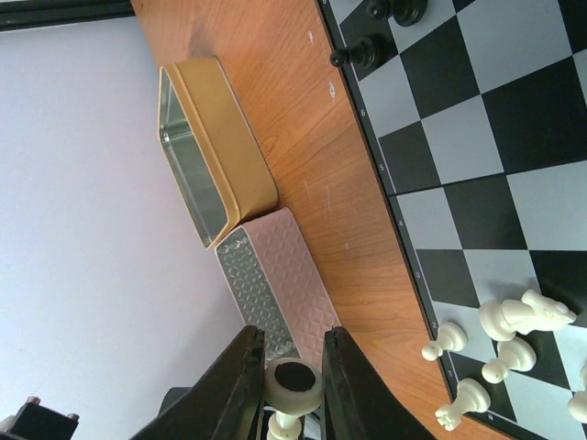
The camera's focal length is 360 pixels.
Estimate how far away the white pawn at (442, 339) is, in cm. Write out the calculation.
Physical size ≈ 2.3 cm
Opposite edges: (423, 347), (463, 332)
Apparent size = √((463 - 423)² + (347 - 332)²) = 43 px
Depth = focal length × physical size / apparent size = 360 × 2.3 / 43 = 19.3 cm
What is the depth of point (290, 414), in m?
0.09
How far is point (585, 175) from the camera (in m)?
0.12
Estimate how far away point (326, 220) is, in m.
0.31
